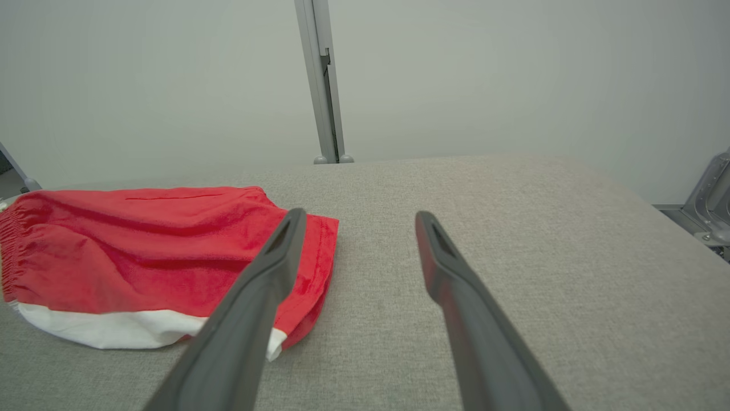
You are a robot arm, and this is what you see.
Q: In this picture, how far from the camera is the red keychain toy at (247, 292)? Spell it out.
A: No red keychain toy in this image
Q: Give the pixel coordinates of the garment.
A: (142, 250)
